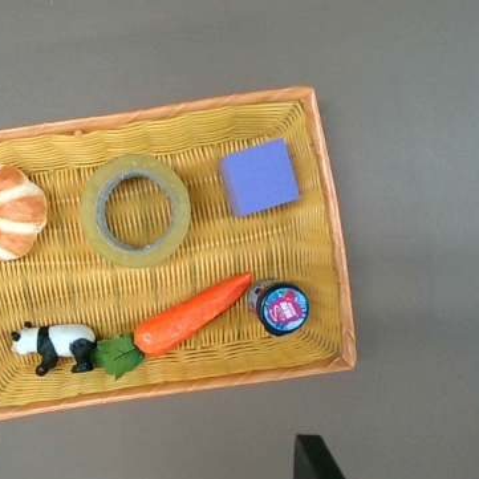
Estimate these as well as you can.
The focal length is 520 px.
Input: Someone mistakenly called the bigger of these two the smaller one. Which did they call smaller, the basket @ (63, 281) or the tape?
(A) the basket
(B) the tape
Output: (A)
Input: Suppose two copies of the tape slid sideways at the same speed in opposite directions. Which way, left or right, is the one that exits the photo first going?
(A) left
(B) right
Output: (A)
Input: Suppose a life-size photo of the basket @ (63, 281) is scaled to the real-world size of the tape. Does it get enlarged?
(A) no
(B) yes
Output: (A)
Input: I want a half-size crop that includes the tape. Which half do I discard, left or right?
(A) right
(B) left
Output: (A)
